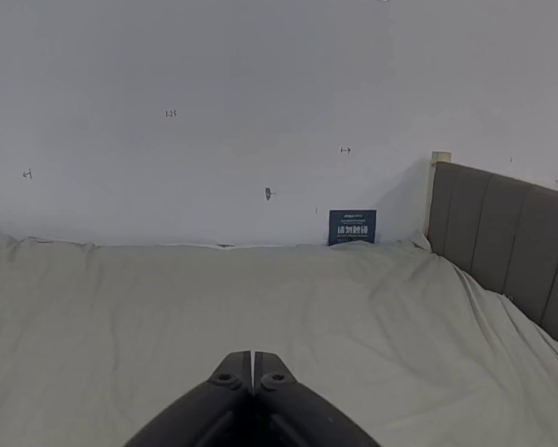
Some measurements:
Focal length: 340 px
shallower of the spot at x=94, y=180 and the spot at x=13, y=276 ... spot at x=13, y=276
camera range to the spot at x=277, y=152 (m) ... 1.134
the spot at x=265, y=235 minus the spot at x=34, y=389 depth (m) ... 0.793
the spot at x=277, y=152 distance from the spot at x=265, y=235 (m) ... 0.298
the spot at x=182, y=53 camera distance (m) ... 1.022
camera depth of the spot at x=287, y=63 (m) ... 1.054
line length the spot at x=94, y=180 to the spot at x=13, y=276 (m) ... 0.478
